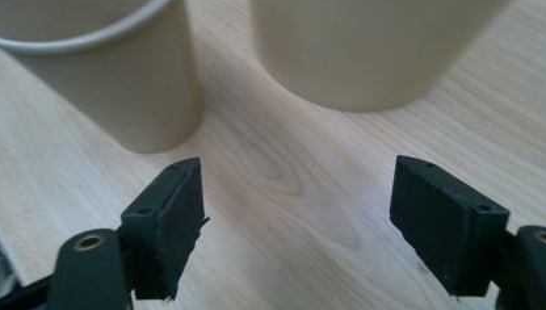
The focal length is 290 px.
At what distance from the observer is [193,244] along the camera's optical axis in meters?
0.09

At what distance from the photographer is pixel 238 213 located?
0.467ft

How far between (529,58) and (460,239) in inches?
7.95

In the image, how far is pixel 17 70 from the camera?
0.18 meters

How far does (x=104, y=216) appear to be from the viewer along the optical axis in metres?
0.14

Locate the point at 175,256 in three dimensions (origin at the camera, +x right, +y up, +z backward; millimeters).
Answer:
(-25, -26, -73)

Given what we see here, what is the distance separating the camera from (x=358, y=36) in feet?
0.41

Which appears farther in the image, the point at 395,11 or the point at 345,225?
the point at 345,225

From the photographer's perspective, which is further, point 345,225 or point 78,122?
point 78,122

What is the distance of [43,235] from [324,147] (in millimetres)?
147

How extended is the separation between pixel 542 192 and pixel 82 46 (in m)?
0.21

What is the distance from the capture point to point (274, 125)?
0.17 metres

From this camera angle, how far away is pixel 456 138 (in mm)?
165

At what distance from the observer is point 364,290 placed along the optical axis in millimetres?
127

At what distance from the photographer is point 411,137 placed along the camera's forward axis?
0.17m

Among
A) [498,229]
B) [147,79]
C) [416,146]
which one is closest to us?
[498,229]

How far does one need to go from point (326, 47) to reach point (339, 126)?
4.9 cm

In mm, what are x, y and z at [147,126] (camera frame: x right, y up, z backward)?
(-57, 13, -130)

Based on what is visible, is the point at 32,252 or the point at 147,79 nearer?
the point at 147,79

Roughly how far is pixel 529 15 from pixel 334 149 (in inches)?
7.80

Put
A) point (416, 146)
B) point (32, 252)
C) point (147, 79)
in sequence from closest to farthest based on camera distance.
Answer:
point (147, 79) < point (32, 252) < point (416, 146)

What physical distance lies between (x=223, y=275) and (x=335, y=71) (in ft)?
0.37

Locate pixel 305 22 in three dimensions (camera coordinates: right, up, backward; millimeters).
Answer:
(15, 60, -129)
